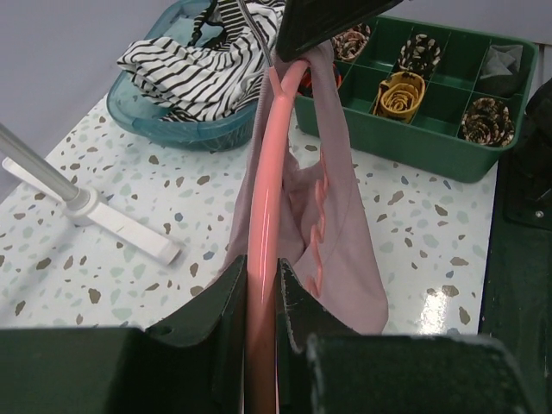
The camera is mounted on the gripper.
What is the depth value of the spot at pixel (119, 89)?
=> approx. 0.539 m
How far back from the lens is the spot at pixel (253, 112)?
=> approx. 0.475 m
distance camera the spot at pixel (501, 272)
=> approx. 0.397 m
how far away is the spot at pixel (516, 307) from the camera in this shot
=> approx. 0.373 m
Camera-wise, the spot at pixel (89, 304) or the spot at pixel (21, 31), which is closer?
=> the spot at pixel (89, 304)
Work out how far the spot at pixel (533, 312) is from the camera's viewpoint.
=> approx. 0.368 m
